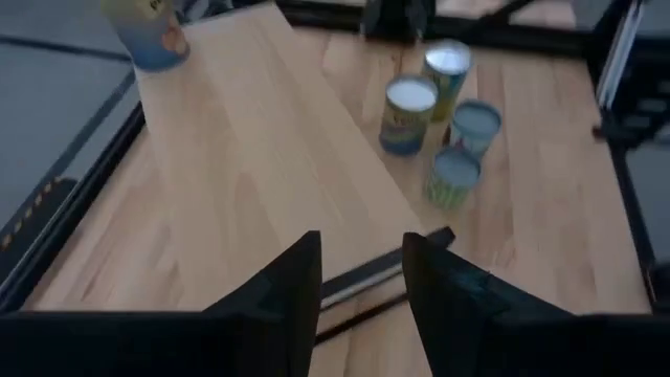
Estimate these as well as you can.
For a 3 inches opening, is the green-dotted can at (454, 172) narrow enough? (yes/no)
yes
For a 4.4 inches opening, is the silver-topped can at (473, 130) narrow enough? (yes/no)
yes
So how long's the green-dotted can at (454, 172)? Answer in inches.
3.2 inches
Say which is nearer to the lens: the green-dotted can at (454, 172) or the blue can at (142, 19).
the blue can
